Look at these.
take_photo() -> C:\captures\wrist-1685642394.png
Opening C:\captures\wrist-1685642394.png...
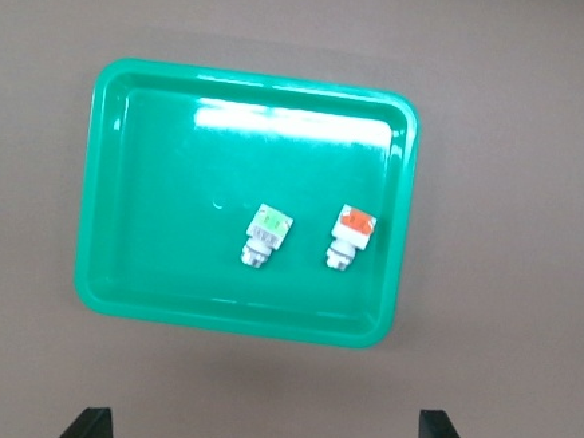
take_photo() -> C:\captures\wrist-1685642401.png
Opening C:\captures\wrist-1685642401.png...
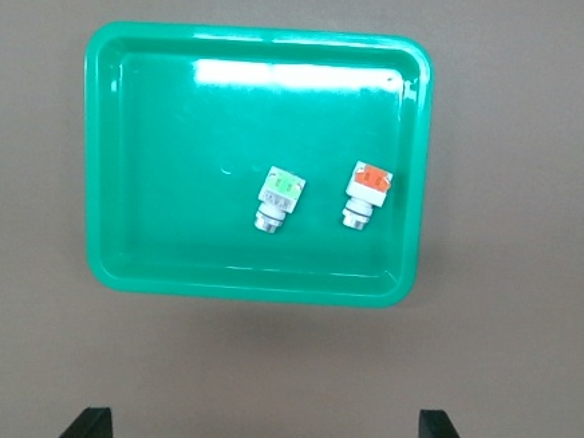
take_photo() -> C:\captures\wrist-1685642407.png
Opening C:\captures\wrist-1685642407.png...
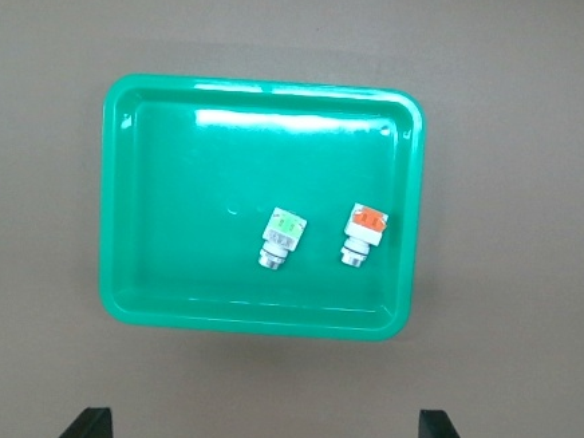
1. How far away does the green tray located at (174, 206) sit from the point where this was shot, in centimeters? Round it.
57 centimeters
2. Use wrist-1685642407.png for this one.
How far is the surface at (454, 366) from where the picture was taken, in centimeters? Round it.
58 centimeters
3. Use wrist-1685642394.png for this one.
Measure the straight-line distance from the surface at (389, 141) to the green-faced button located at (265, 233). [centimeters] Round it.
16 centimeters
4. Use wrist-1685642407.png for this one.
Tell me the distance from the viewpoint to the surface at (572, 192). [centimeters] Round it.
56 centimeters
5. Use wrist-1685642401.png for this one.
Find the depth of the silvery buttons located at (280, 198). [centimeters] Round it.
51 centimeters
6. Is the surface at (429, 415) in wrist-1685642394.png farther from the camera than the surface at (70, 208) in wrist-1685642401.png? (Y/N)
N
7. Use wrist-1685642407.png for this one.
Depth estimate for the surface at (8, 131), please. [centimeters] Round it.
57 centimeters
